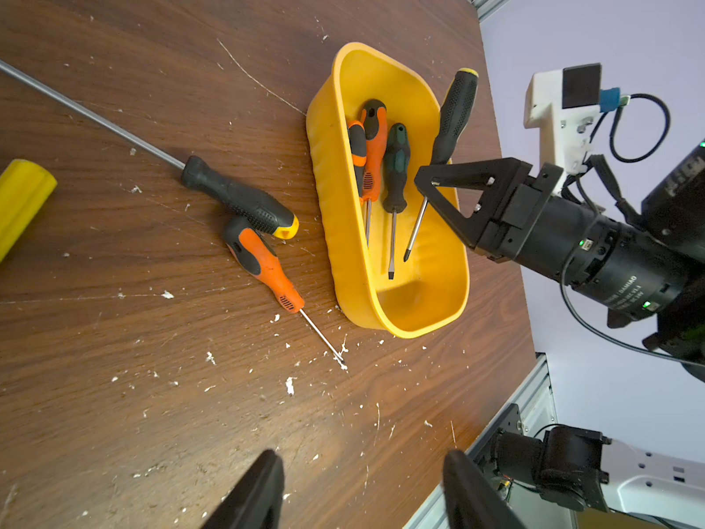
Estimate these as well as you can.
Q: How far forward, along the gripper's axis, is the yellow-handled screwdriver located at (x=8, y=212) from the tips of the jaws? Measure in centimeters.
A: Roughly 8.3 cm
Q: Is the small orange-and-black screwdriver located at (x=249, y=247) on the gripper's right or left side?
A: Left
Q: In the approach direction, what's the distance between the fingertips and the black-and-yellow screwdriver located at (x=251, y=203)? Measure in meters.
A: Roughly 0.164 m
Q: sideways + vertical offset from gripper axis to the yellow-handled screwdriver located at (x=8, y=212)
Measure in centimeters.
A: Left: 17.3 cm; up: 5.3 cm
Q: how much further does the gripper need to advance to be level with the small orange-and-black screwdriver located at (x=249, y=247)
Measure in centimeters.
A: Roughly 14.6 cm
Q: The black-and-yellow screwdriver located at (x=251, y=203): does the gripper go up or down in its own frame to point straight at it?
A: Up
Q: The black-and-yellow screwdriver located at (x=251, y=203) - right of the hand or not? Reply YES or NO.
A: NO
